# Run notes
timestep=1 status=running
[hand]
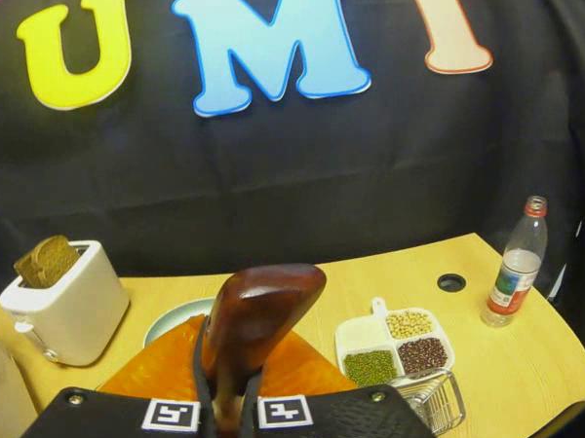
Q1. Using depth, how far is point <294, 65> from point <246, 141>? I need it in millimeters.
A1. 195 mm.

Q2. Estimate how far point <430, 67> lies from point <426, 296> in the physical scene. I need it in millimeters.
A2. 508 mm.

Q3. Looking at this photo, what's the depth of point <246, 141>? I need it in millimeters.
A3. 581 mm.

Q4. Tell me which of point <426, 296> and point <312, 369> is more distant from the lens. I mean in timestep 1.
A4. Point <426, 296>.

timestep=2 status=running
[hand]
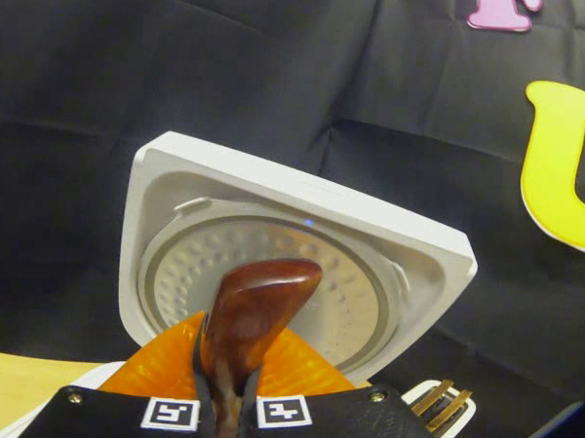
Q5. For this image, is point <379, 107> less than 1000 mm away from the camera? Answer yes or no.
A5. Yes.

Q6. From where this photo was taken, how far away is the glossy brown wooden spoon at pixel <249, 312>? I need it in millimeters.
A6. 89 mm.

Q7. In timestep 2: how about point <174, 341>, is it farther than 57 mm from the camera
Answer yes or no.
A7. Yes.

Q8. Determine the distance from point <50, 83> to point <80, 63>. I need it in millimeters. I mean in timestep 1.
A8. 86 mm.

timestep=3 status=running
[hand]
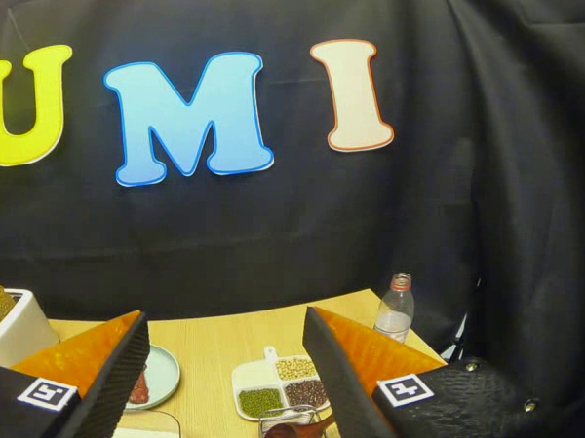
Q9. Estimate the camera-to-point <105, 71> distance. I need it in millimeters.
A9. 501 mm.

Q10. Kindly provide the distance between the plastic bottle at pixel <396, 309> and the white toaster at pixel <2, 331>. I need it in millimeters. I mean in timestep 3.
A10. 624 mm.

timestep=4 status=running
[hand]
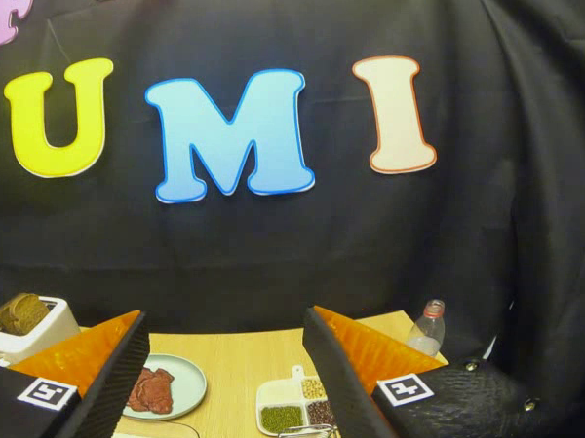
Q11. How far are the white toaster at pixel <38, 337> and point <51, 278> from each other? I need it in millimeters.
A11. 304 mm.

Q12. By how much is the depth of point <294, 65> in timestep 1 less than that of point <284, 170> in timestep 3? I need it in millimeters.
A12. 138 mm.

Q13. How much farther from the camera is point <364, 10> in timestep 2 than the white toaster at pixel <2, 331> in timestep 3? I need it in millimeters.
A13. 241 mm.

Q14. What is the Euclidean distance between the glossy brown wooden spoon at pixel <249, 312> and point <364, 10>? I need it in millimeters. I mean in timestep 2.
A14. 739 mm.

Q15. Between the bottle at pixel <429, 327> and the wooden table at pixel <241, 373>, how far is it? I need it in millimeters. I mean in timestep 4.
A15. 353 mm.

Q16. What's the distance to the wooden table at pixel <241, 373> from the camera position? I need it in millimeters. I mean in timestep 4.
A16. 538 mm.

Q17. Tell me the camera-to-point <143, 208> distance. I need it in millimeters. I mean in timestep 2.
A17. 164 mm.

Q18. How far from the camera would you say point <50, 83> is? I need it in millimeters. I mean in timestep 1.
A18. 453 mm.

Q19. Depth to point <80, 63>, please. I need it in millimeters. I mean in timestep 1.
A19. 460 mm.

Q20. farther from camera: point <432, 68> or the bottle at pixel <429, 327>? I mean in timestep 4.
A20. Point <432, 68>.

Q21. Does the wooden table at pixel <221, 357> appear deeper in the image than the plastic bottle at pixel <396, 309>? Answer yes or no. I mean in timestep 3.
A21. Yes.

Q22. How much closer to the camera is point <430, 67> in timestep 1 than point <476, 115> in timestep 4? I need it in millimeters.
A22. 153 mm.

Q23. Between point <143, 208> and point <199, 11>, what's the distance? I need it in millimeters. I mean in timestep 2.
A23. 583 mm.

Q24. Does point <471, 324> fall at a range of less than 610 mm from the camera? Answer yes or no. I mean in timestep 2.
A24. Yes.

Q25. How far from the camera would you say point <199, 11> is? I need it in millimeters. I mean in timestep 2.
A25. 488 mm.

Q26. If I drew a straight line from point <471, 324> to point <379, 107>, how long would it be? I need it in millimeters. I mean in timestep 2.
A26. 491 mm.

